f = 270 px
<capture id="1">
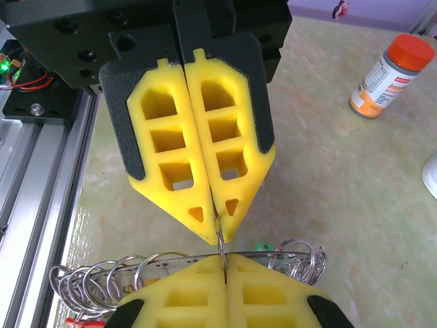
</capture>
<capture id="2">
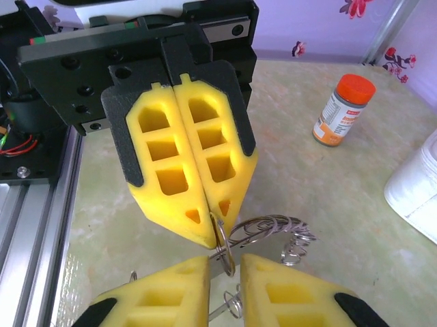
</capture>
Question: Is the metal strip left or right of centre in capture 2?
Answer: Right.

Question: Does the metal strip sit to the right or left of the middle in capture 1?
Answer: Left.

